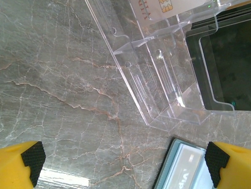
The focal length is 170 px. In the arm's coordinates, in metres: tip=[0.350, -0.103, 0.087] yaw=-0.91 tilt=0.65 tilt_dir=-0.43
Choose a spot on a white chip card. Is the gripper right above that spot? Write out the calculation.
White chip card: pixel (171, 0)
Spot straight below the gripper: (80, 114)
Offset right in the image ≈ 0.057 m
Offset up in the image ≈ 0.093 m
Image right, in the arm's axes = (cos(yaw), sin(yaw)) = (cos(-0.91), sin(-0.91)) = (0.614, -0.790)
Image up, in the arm's axes = (-sin(yaw), cos(yaw)) = (0.790, 0.614)
Move = offset right × image right + offset up × image up = 0.057 × (0.614, -0.790) + 0.093 × (0.790, 0.614) = (0.108, 0.012) m
Goal = tip + move = (0.350, -0.103) + (0.108, 0.012) = (0.458, -0.091) m
Distance to move = √(0.108² + 0.012²) = 0.109 m
Lined up (within 0.02 m)? 0.109 ≥ 0.02, so no
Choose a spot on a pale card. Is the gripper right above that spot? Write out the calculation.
Pale card: pixel (191, 169)
Spot straight below the gripper: (80, 114)
Offset right in the image ≈ 0.161 m
Offset up in the image ≈ -0.116 m
Image right, in the arm's axes = (cos(yaw), sin(yaw)) = (cos(-0.91), sin(-0.91)) = (0.614, -0.790)
Image up, in the arm's axes = (-sin(yaw), cos(yaw)) = (0.790, 0.614)
Move = offset right × image right + offset up × image up = 0.161 × (0.614, -0.790) + (-0.116) × (0.790, 0.614) = (0.007, -0.198) m
Goal = tip + move = (0.350, -0.103) + (0.007, -0.198) = (0.357, -0.301) m
Distance to move = √(0.007² + (-0.198)²) = 0.198 m
Lined up (within 0.02 m)? 0.198 ≥ 0.02, so no
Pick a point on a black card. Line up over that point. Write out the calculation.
Black card: pixel (232, 67)
Spot straight below the gripper: (80, 114)
Offset right in the image ≈ 0.109 m
Offset up in the image ≈ 0.042 m
Image right, in the arm's axes = (cos(yaw), sin(yaw)) = (cos(-0.91), sin(-0.91)) = (0.614, -0.790)
Image up, in the arm's axes = (-sin(yaw), cos(yaw)) = (0.790, 0.614)
Move = offset right × image right + offset up × image up = 0.109 × (0.614, -0.790) + 0.042 × (0.790, 0.614) = (0.100, -0.060) m
Goal = tip + move = (0.350, -0.103) + (0.100, -0.060) = (0.450, -0.163) m
Distance to move = √(0.100² + (-0.060)²) = 0.117 m
Lined up before the move (within 0.02 m)? 0.117 ≥ 0.02, so no
